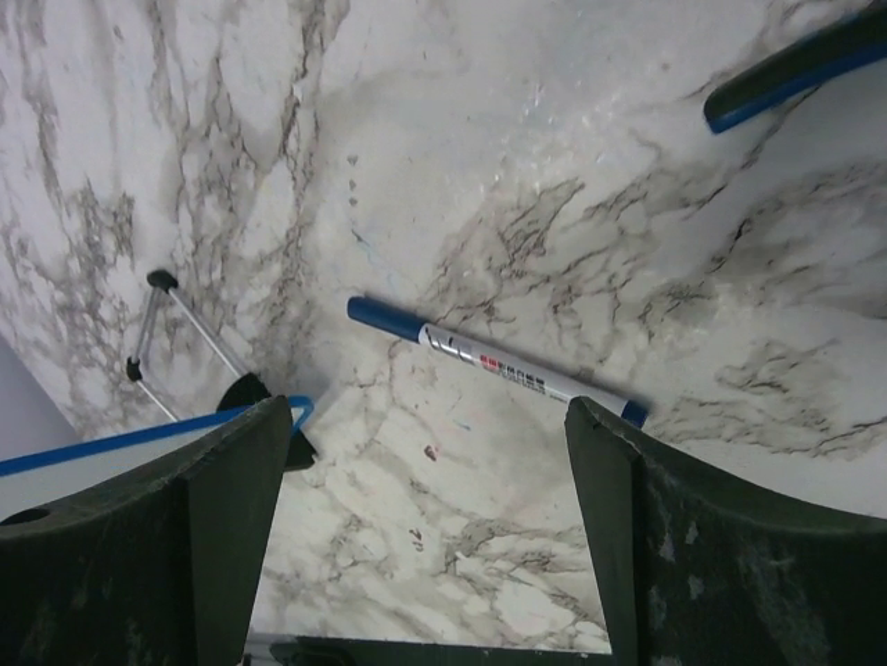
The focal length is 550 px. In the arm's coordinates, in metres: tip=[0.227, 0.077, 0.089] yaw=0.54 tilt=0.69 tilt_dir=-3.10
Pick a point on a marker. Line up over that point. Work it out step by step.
Marker: pixel (374, 312)
Going straight down, the gripper lands at: (556, 296)
Gap right in the image ≈ -0.086 m
Gap up in the image ≈ -0.030 m
Image right, in the arm's axes = (cos(yaw), sin(yaw)) = (cos(0.54), sin(0.54)) = (0.858, 0.514)
Image up, in the arm's axes = (-sin(yaw), cos(yaw)) = (-0.514, 0.858)
Move = gap right × image right + gap up × image up = -0.086 × (0.858, 0.514) + (-0.030) × (-0.514, 0.858) = (-0.058, -0.070) m
Goal = tip + move = (0.227, 0.077) + (-0.058, -0.070) = (0.169, 0.007) m
Length of the move = √((-0.058)² + (-0.070)²) = 0.091 m
Already lined up (within 0.02 m)? 0.091 ≥ 0.02, so no
